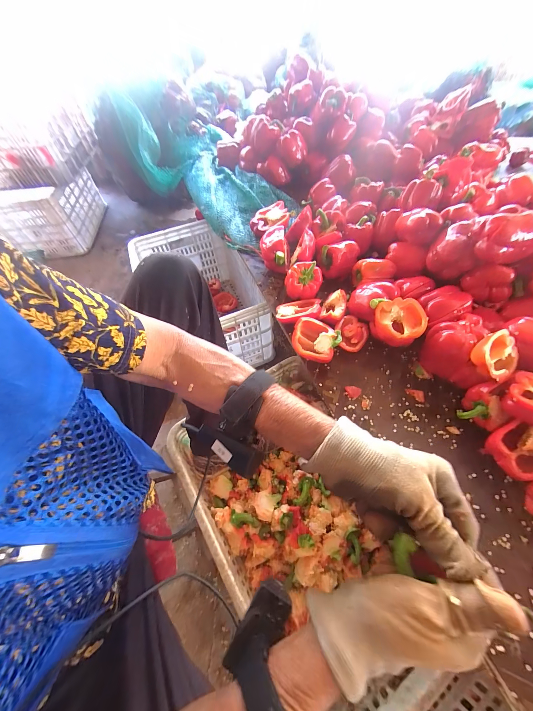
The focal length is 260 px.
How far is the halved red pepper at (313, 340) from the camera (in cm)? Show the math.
Edges: (292, 331), (334, 351)
Physical size ≈ 9.1 cm
Size in pixels = √((334 − 292)² + (351 − 331)²) = 47 px
Distance = focal length × physical size / size in pixels = 260 × 9.1 / 47 = 50.3 cm
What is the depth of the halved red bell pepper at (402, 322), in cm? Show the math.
Edges: (369, 322), (428, 322)
Physical size ≈ 11.0 cm
Size in pixels = 428 − 369 = 59 px
Distance = focal length × physical size / size in pixels = 260 × 11.0 / 59 = 48.5 cm
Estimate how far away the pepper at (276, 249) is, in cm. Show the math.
Edges: (273, 226), (283, 274)
Physical size ≈ 12.1 cm
Size in pixels = √((283 − 273)² + (274 − 226)²) = 49 px
Distance = focal length × physical size / size in pixels = 260 × 12.1 / 49 = 64.2 cm
